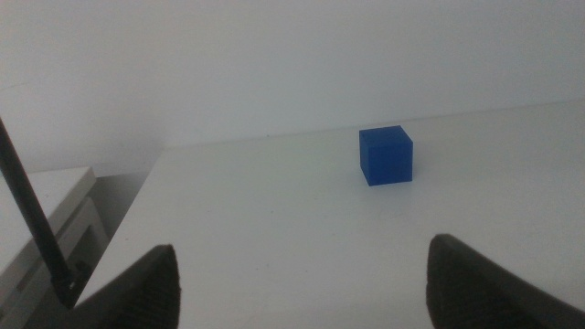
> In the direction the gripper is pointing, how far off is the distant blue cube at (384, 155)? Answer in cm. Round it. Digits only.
34
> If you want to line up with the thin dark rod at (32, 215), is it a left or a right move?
left
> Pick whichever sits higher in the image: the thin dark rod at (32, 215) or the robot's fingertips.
the thin dark rod at (32, 215)
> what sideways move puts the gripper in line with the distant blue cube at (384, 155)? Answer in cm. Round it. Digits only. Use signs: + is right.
10
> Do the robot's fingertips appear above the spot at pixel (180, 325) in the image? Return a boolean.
true
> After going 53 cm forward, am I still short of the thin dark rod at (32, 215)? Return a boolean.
false
